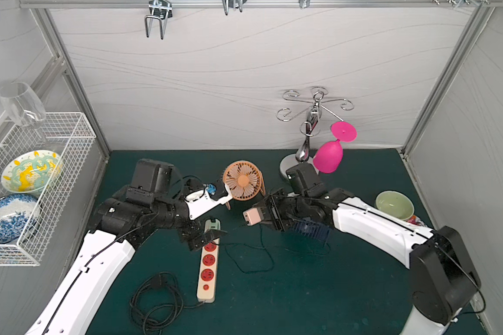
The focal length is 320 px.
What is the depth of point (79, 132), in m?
0.74
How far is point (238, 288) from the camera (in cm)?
89.5
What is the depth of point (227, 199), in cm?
61.9
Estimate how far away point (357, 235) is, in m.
0.62
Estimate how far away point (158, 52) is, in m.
0.97
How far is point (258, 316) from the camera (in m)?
0.86
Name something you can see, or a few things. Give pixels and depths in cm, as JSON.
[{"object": "white wire basket", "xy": [8, 203], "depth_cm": 64.1}, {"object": "black power strip cord", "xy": [167, 304], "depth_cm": 84.0}, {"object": "pink plastic wine glass", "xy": [328, 157], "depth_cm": 99.9}, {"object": "blue white patterned bowl", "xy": [7, 219], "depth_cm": 64.5}, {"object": "yellow green patterned bowl", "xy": [33, 172], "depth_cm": 72.5}, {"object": "clear glass cup", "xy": [17, 97], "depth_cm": 64.7}]
